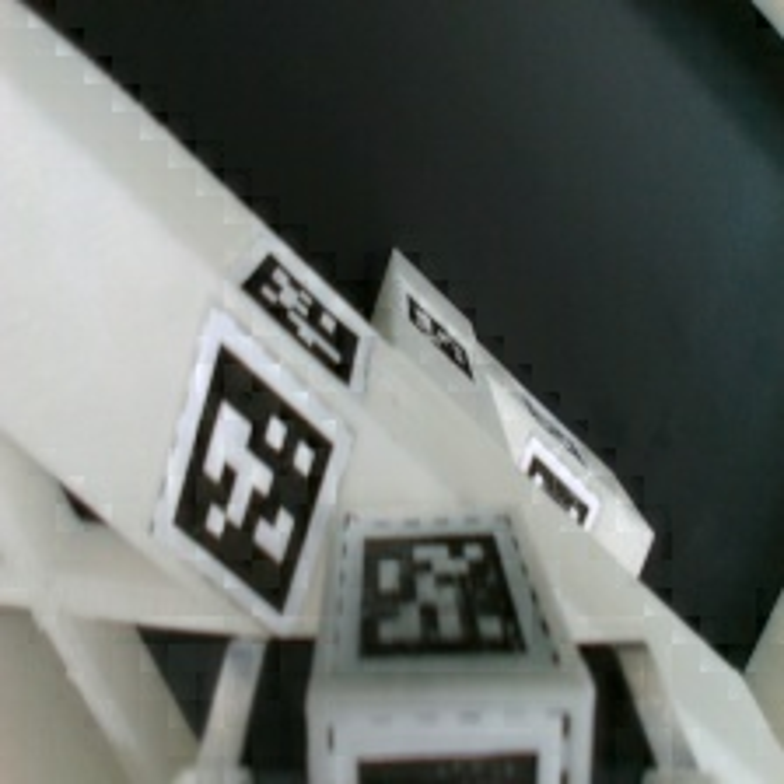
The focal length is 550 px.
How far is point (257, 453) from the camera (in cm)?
9.3
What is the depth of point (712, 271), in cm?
18.4
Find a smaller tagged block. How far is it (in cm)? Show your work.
Position in the image: (442, 656)
Opposite edges: (316, 651), (575, 651)
Apparent size = 575 - 316 = 259 px
Physical size ~ 2.9 cm
Distance = focal length * physical size / apparent size = 550 * 2.9 / 259 = 6.2 cm
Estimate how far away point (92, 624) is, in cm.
11.4
